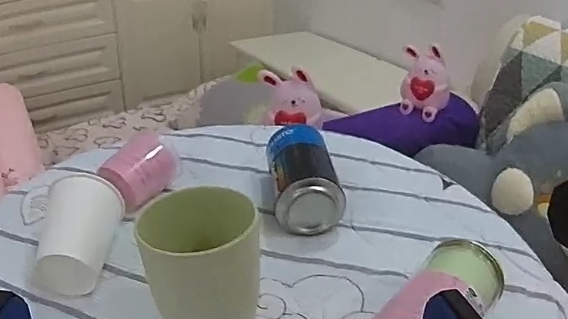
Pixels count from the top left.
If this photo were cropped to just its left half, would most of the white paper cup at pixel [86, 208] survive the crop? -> Yes.
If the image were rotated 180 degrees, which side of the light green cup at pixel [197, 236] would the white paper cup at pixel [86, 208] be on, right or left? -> Right.
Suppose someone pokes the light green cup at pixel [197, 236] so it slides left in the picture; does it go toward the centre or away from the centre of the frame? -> Away from the centre.
